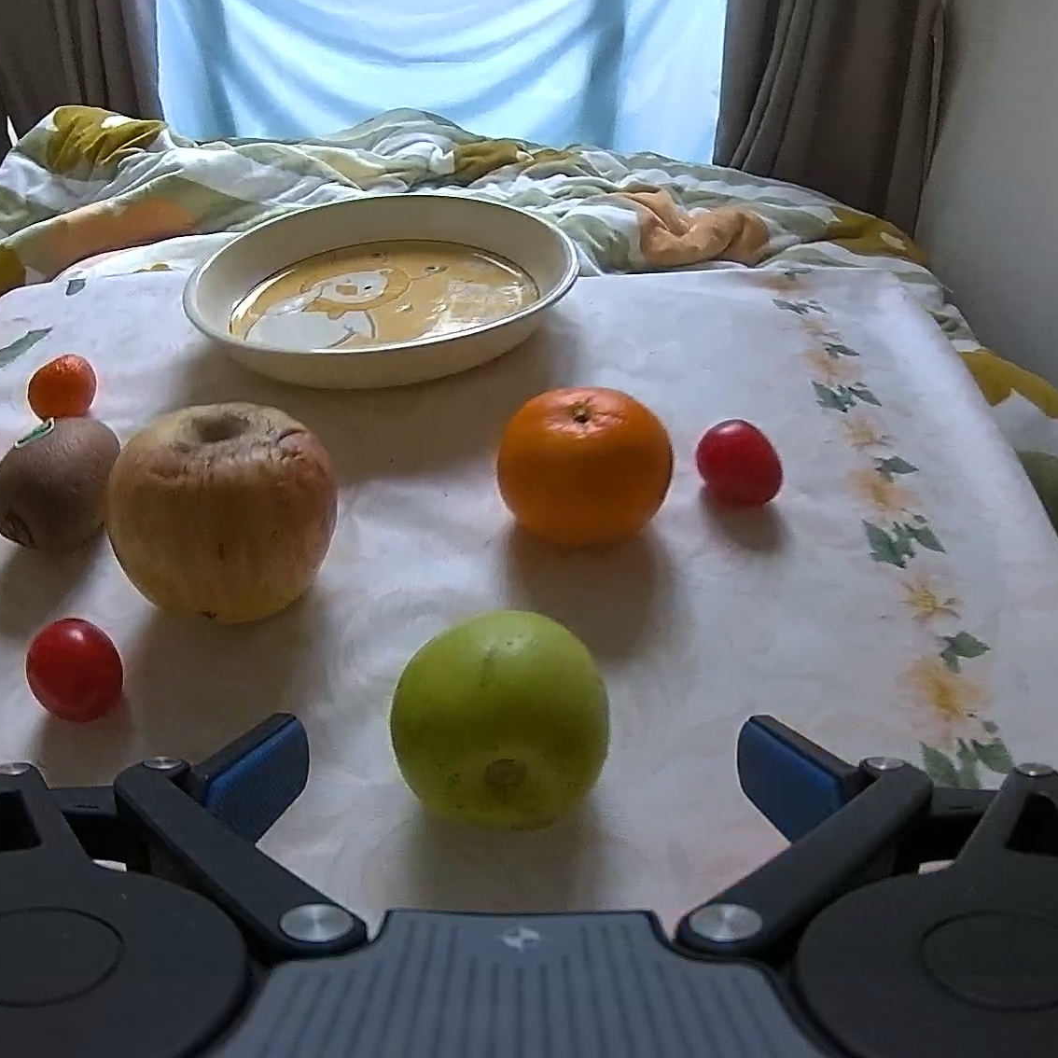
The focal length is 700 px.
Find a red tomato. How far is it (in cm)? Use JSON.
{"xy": [738, 462], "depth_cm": 24.0}
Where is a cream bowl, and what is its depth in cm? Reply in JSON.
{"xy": [556, 296], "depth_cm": 28.8}
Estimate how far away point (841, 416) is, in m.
0.295
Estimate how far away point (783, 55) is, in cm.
100.8
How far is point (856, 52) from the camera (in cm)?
97.8
